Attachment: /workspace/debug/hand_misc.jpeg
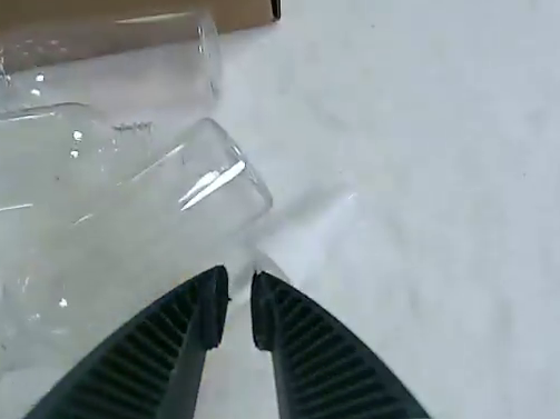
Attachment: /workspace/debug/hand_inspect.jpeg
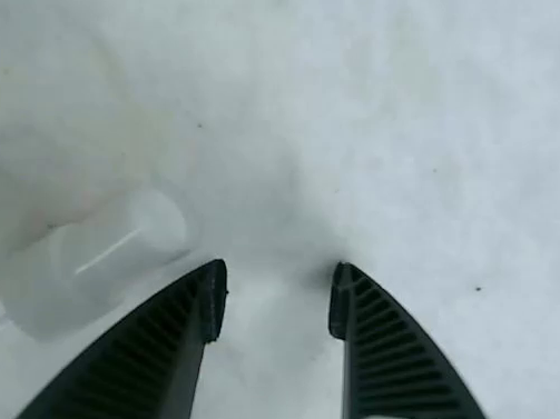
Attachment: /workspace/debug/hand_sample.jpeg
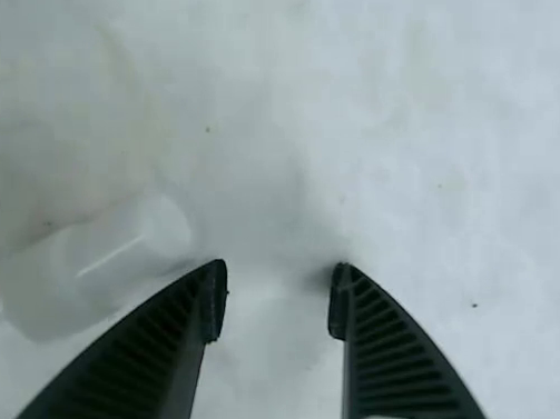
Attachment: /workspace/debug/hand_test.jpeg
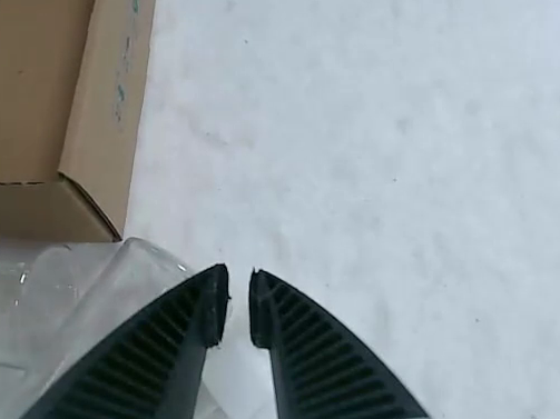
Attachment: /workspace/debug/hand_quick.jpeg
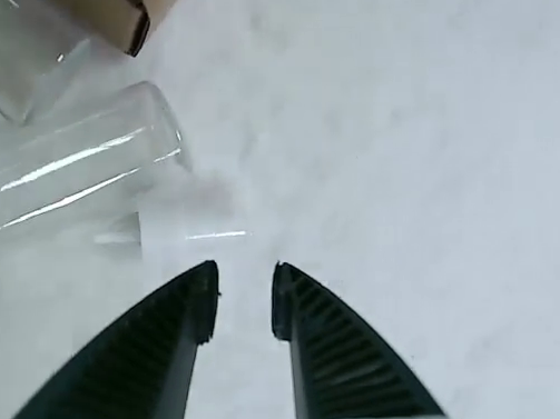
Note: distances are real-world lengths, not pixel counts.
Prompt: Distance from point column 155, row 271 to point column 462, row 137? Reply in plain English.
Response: Point column 155, row 271 lies at a distance from point column 462, row 137 of about 6.5 in.

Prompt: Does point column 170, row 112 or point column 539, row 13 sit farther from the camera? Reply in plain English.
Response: Given point column 170, row 112 and point column 539, row 13, the farther one from the lens is point column 539, row 13.

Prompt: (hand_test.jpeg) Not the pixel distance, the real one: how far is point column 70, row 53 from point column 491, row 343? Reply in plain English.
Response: Between point column 70, row 53 and point column 491, row 343, the distance is 8.9 in.

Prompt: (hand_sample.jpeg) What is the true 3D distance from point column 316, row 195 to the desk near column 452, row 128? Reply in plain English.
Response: The real-world distance between point column 316, row 195 and the desk near column 452, row 128 is approximately 1.5 in.

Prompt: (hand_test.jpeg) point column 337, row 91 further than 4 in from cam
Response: yes

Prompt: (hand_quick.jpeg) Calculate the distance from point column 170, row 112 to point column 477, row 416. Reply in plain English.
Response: The direct distance between point column 170, row 112 and point column 477, row 416 works out to 8.5 in.

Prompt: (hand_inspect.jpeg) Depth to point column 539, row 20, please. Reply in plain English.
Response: Seen from the camera, point column 539, row 20 lies at a depth of 4.5 in.

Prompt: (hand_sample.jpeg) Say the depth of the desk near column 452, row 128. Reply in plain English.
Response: In camera coordinates, the desk near column 452, row 128 has a depth of 5.2 in.

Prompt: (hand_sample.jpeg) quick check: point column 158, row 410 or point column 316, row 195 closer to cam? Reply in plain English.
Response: Point column 158, row 410 and point column 316, row 195 differ in depth, and the closer of them is point column 158, row 410.

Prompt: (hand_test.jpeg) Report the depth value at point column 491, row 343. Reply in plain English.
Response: From the lens, point column 491, row 343 is about 7.6 in away.

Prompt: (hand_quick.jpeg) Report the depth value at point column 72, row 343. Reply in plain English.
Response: Point column 72, row 343 has a depth from the camera of 7.9 in.

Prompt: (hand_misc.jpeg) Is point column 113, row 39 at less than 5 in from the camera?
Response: no

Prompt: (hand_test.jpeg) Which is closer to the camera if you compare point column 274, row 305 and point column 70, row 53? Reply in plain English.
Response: Looking at point column 274, row 305 and point column 70, row 53, what sits nearer the lens is point column 274, row 305.

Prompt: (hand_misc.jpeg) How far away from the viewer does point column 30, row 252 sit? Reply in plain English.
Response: The photo places point column 30, row 252 at a depth of 8.2 in.

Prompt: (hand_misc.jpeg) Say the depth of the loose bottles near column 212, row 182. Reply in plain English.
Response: The scene depth at the loose bottles near column 212, row 182 is 8.4 in.

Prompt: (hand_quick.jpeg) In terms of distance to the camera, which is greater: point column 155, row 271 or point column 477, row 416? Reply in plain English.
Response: Looking at point column 155, row 271 and point column 477, row 416, the one further back is point column 477, row 416.

